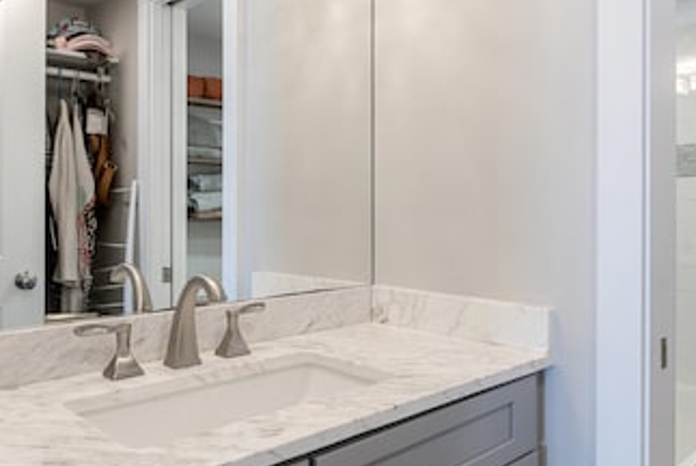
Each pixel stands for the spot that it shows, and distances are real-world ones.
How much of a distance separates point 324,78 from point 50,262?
0.81m

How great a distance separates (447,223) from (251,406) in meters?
0.61

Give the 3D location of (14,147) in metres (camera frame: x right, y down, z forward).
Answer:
(-0.61, -0.16, 1.32)

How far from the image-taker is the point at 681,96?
1.88m

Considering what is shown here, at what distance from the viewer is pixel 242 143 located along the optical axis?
1.72 meters

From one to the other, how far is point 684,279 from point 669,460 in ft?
2.83

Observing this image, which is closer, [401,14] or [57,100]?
[57,100]

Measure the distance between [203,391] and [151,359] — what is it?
15 cm

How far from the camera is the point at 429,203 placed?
161cm

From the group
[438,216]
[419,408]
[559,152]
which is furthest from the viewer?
[438,216]

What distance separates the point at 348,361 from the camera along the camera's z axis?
1.38m

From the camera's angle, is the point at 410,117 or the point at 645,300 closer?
the point at 645,300

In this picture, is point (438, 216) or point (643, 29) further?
point (438, 216)

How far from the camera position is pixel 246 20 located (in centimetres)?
172

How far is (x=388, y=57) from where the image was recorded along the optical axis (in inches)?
67.4

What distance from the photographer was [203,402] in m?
1.33

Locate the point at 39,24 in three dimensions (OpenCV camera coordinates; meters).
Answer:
(-0.58, -0.41, 1.35)

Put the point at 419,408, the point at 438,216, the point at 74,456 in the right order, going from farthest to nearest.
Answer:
1. the point at 438,216
2. the point at 419,408
3. the point at 74,456

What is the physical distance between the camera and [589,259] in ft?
4.13

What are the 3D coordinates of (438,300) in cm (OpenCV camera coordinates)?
(24, 17, 158)

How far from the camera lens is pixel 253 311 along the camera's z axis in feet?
5.15

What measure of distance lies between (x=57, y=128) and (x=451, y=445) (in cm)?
99

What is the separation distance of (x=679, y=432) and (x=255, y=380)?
1.38 m
